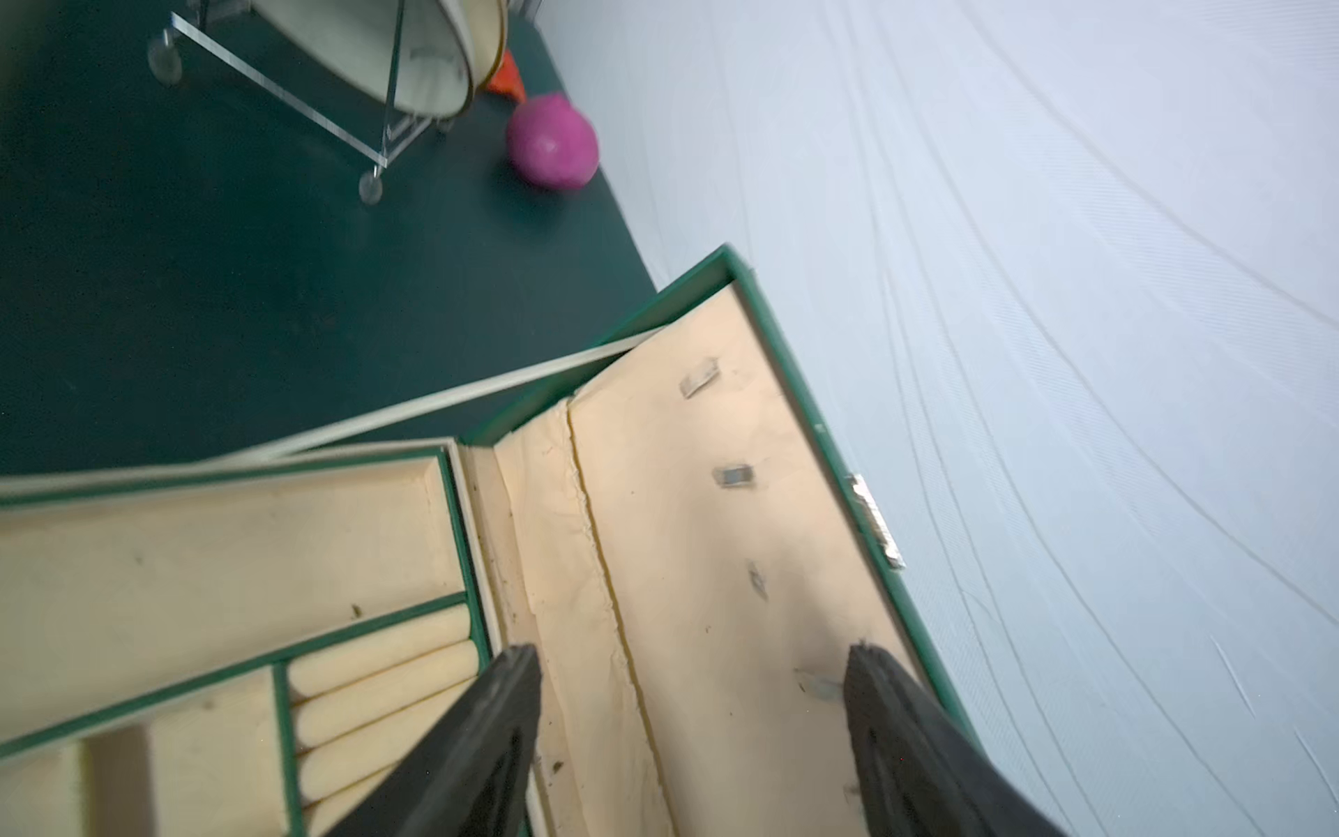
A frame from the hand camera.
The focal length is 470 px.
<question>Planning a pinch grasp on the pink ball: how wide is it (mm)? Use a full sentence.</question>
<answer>The breadth of the pink ball is about 83 millimeters.</answer>
